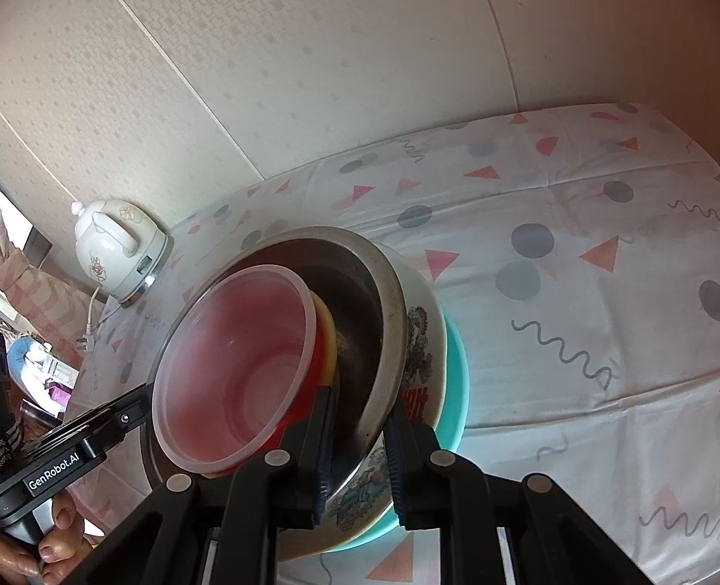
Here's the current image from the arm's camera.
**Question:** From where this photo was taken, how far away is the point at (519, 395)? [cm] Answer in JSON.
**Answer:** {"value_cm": 14.8}

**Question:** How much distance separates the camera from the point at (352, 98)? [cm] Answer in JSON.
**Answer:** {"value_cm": 35.9}

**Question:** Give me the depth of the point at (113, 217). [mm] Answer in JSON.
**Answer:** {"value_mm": 379}

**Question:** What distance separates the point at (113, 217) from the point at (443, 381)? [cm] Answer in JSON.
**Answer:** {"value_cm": 51.2}

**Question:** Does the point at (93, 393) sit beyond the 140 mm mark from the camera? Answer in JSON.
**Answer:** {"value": true}

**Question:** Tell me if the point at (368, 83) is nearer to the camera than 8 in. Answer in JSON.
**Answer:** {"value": false}

